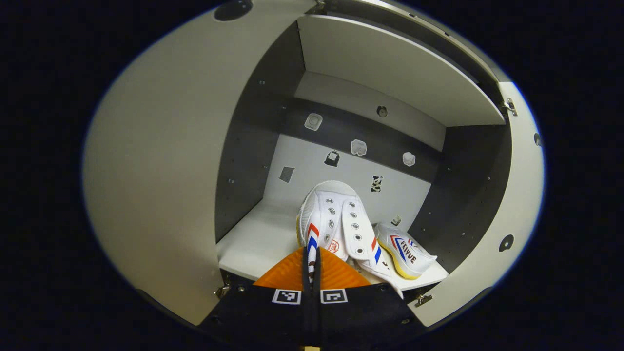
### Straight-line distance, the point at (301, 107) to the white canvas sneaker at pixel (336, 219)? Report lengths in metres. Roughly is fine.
0.31 m

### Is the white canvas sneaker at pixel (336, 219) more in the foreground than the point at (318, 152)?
yes

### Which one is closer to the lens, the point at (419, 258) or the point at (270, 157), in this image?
the point at (419, 258)

